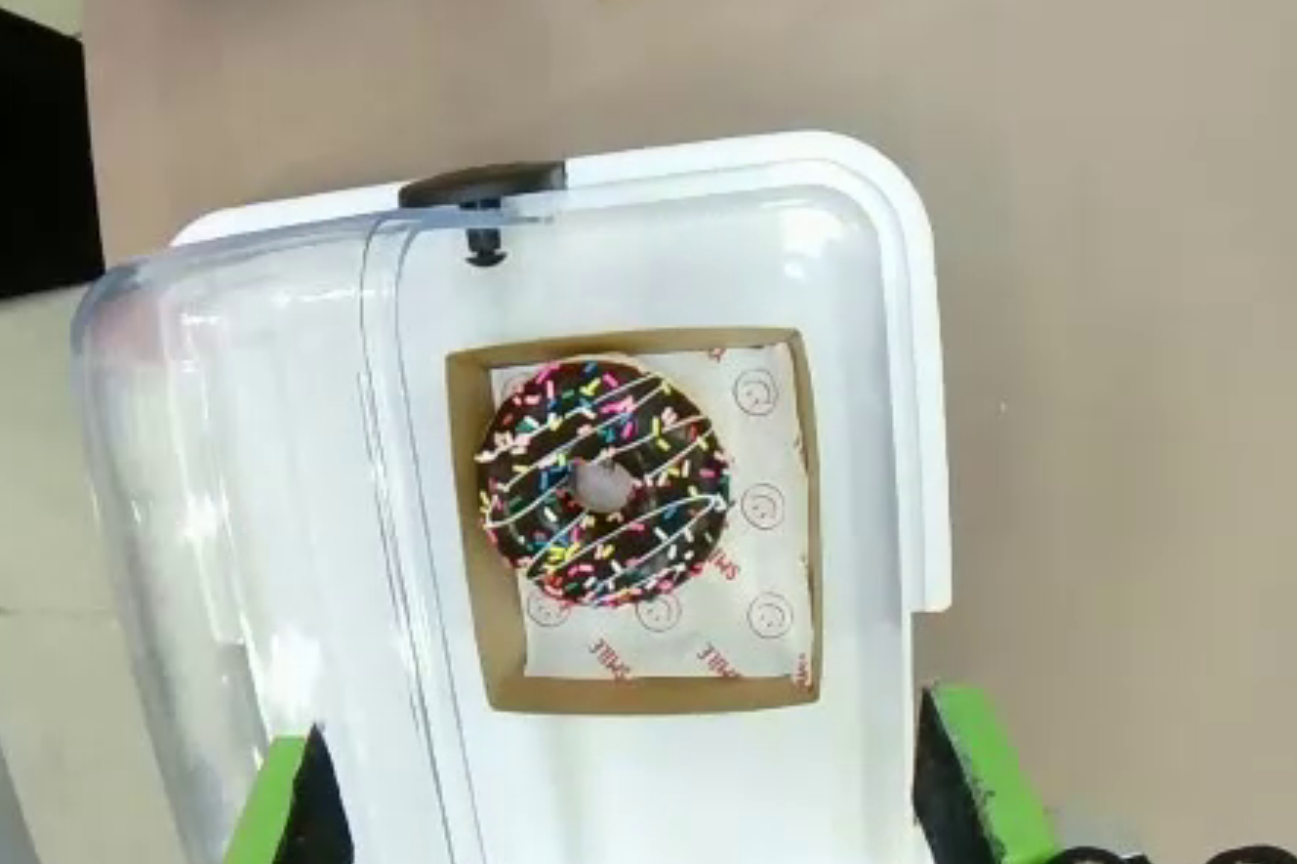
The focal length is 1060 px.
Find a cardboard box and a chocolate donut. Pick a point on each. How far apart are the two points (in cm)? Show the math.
Cardboard box: pixel (469, 367), depth: about 38.4 cm
Chocolate donut: pixel (601, 461), depth: about 37.2 cm
Gap in the image plane: about 5.9 cm
Depth gap = 38.4 - 37.2 = 1.2 cm
Straight-line distance = sqrt(gap in the image plane^2 + depth gap^2) = sqrt(5.9^2 + 1.2^2) = 6.0 cm
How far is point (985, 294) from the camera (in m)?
0.381
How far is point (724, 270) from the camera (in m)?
0.383
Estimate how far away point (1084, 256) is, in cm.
37.2
